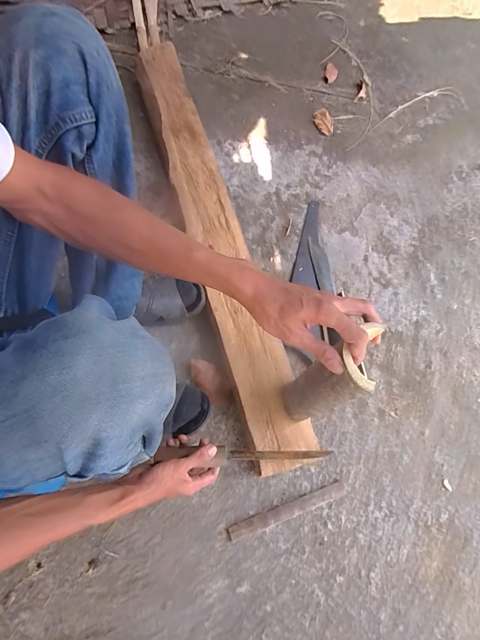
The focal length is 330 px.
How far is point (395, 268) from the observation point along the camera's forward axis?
0.78 m

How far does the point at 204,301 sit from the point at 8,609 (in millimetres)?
609

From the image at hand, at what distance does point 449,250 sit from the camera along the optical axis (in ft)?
2.61

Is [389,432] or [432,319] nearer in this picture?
[389,432]

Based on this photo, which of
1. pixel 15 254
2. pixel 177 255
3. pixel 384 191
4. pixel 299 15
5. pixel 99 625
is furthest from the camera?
pixel 299 15

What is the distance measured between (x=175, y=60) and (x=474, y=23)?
990 millimetres

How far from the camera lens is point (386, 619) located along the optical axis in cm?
55.2

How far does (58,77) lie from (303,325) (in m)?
0.34

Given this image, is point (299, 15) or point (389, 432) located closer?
point (389, 432)

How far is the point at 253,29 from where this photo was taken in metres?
1.02

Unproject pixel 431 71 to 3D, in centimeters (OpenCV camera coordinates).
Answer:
(57.6, -74.7, 98.8)

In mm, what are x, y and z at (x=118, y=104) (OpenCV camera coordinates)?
(-141, -249, 379)

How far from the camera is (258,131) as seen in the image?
0.89m

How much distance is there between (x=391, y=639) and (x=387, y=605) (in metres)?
0.04

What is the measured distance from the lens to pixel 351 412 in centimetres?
66.8

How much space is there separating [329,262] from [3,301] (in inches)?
25.31

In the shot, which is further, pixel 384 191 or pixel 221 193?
pixel 384 191

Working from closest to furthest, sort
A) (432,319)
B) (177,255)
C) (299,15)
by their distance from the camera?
(177,255) < (432,319) < (299,15)

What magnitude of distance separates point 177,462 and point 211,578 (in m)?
0.25

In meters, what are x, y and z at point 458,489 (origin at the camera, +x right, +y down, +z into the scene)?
(0.416, 0.322, 0.623)

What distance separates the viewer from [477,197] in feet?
2.80

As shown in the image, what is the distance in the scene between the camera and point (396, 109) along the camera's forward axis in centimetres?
93.3

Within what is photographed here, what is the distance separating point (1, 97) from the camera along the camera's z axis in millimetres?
323
